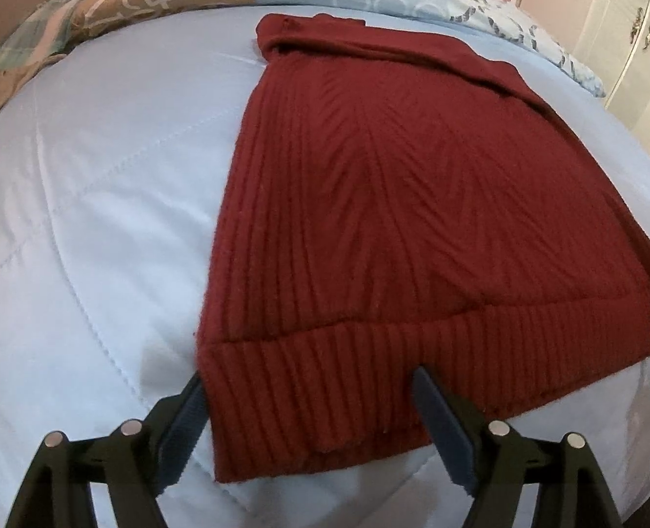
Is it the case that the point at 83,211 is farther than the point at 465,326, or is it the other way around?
the point at 83,211

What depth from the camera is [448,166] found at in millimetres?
181

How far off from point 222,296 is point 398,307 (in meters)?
0.071

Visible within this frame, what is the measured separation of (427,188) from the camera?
0.164 metres

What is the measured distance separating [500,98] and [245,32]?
1.264ft

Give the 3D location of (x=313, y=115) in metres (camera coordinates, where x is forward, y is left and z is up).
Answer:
(0.192, 0.007, 0.104)

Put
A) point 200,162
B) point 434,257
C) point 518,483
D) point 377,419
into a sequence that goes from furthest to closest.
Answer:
point 200,162 > point 434,257 > point 377,419 > point 518,483

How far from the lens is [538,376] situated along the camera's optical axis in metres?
0.113

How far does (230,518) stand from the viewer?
80 millimetres

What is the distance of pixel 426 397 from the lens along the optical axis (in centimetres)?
9.4

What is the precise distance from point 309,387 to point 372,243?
70mm

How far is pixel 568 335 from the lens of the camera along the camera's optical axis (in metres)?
0.123

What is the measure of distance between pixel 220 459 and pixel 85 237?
14.3 centimetres

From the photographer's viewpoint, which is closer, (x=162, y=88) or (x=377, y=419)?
(x=377, y=419)

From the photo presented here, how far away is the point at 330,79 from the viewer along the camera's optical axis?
9.35 inches

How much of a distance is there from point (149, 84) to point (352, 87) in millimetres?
220

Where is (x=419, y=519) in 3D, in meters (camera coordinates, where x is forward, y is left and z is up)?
(0.086, -0.041, -0.105)

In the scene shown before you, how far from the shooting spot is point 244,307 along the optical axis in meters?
0.107

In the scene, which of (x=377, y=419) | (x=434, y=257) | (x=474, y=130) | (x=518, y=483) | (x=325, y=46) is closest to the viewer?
(x=518, y=483)

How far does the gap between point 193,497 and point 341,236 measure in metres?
0.130

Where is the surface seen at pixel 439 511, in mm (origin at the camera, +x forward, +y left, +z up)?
(88, -50, -103)

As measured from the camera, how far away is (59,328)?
0.106m

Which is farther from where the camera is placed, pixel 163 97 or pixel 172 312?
pixel 163 97
